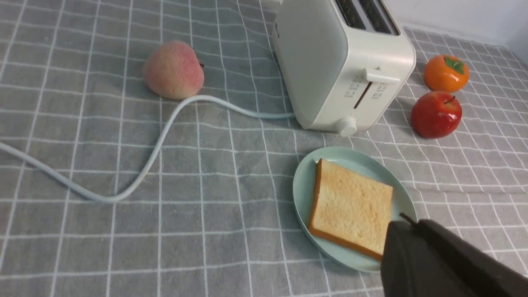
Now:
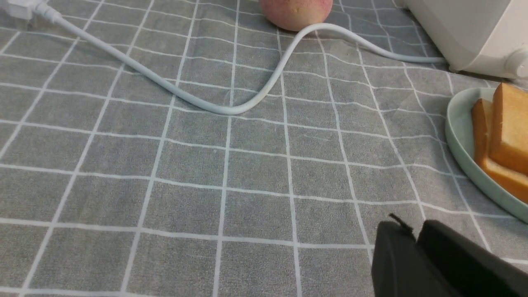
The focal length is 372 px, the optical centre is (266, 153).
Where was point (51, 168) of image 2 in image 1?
out of view
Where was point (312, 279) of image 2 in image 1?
out of view
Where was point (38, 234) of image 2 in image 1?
out of view
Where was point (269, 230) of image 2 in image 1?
out of view
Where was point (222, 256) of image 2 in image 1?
out of view
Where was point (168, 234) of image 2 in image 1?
out of view
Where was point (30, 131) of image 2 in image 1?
out of view
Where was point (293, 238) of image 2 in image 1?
out of view
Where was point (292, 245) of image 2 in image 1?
out of view
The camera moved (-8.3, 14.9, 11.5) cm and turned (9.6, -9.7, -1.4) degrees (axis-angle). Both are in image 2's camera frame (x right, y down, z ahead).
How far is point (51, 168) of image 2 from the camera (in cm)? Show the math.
In image 1: out of view, so can't triangulate
Depth ≈ 22.0 cm
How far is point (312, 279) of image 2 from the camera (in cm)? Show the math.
In image 1: out of view, so can't triangulate
Depth ≈ 20.7 cm
